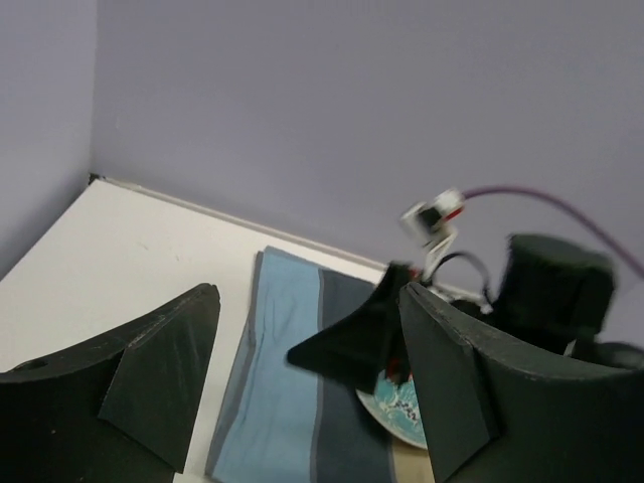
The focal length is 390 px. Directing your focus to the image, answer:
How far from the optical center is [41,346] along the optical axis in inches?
17.37

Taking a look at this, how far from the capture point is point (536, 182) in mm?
743

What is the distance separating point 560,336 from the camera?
26.5cm

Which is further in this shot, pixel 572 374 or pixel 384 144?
pixel 384 144

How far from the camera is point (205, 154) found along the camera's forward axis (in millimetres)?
705

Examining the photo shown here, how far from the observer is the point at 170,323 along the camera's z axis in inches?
4.16

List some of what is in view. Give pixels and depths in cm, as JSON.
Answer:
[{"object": "plate", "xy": [403, 417], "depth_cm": 55.2}, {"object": "mat", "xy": [273, 382], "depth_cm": 51.6}]

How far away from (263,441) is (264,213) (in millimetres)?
444

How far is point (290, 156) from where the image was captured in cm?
70.8

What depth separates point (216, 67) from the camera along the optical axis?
61.5cm

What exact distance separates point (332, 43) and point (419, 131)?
205mm

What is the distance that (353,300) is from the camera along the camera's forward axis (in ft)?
2.296

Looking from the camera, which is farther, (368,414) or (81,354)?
(368,414)

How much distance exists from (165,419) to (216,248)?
23.59 inches

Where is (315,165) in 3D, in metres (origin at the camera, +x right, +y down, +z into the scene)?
(-0.017, -0.149, 0.720)

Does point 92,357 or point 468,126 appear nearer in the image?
point 92,357

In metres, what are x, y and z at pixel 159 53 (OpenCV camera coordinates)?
(-0.255, -0.299, 0.602)

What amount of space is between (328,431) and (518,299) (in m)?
0.322
